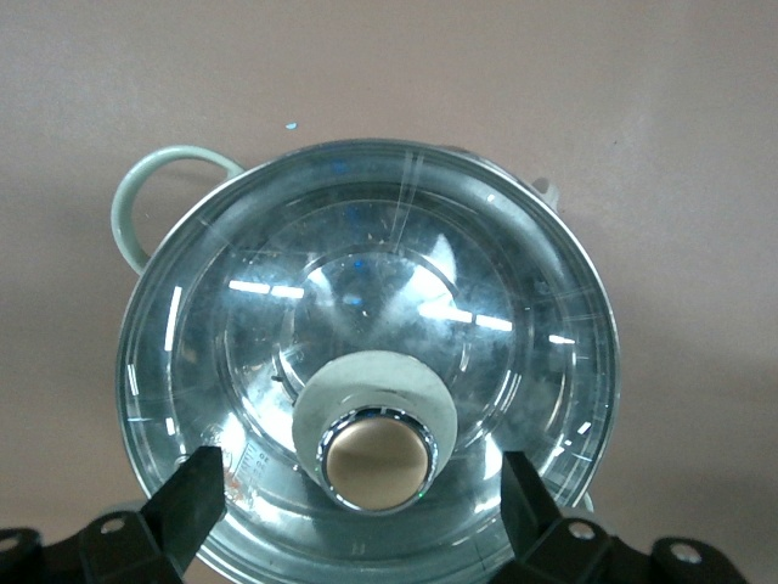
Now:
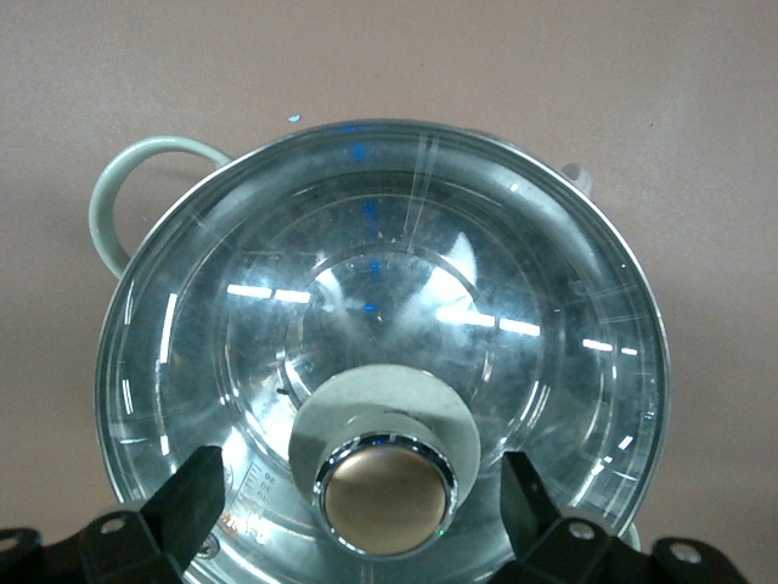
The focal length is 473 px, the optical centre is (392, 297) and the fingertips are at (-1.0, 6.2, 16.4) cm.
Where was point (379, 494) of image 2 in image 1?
[372, 458]
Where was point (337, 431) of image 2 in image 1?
[335, 407]
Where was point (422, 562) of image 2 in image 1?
[407, 534]
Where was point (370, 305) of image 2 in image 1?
[358, 301]
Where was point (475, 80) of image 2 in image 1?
[459, 97]
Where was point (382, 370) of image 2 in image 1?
[375, 355]
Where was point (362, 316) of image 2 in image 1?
[352, 310]
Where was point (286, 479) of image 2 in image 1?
[278, 460]
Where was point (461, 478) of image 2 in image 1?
[441, 449]
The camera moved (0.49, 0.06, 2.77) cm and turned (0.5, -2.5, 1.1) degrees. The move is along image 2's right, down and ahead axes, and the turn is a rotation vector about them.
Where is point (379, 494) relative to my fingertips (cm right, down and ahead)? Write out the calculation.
Match in image 1: (372, 458)
Lens distortion: small
With the camera's turn undone = (372, 458) rotated by (-0.5, 2.5, -1.1) degrees = (396, 463)
Shift in y = 463 - 494 = -31 px
Pixels from centre = 463 - 297 = 166 px
Depth = (focal length × move down - pixels from centre × move ahead) / shift = (473 × 0.06 - 166 × 2.77) / (-31) = (28.38 - 459.82) / (-31) = -431.44 / (-31) = 13.9 cm
Right of the camera = (x - centre x) × depth / focal length = (379 - 392) × 13.9 / 473 = -0.4 cm
Down from the camera = (y - centre y) × depth / focal length = (494 - 297) × 13.9 / 473 = 5.8 cm
Offset = (right, down, depth) - fingertips = (-0.4, 5.8, 13.9) - (-1.0, 6.2, 16.4) = (0.6, -0.4, -2.5) cm
Between the fingers? yes
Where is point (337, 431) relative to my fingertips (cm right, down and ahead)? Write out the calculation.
Match in image 1: (335, 407)
Lens distortion: small
With the camera's turn undone = (335, 407) rotated by (-0.5, 2.5, -1.1) degrees = (358, 412)
Shift in x = 358 - 337 = 21 px
Pixels from centre = 358 - 392 = -34 px
Depth = (focal length × move right - pixels from centre × move ahead) / shift = (473 × 0.49 - (-34) × 2.77) / 21 = (231.77 - (-94.18)) / 21 = 325.95 / 21 = 15.5 cm
Right of the camera = (x - centre x) × depth / focal length = (337 - 392) × 15.5 / 473 = -1.8 cm
Down from the camera = (y - centre y) × depth / focal length = (431 - 297) × 15.5 / 473 = 4.4 cm
Offset = (right, down, depth) - fingertips = (-1.8, 4.4, 15.5) - (-1.0, 6.2, 16.4) = (-0.8, -1.8, -0.9) cm
Between the fingers? no
